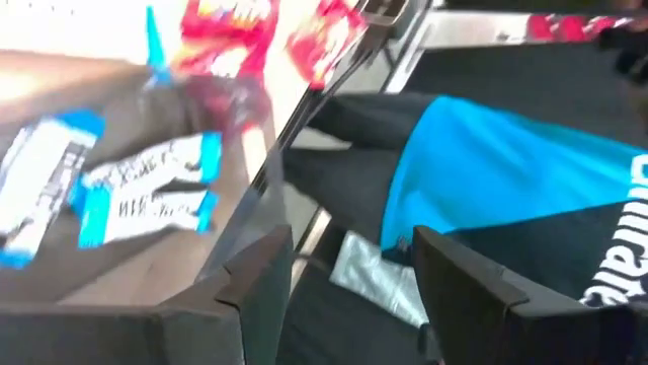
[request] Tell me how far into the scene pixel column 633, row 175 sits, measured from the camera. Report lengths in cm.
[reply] 46.8 cm
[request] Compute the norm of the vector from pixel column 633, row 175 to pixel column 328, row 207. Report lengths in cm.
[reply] 57.1 cm
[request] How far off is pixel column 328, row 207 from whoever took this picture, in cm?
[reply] 82.9 cm
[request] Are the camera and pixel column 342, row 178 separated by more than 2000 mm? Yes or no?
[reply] no
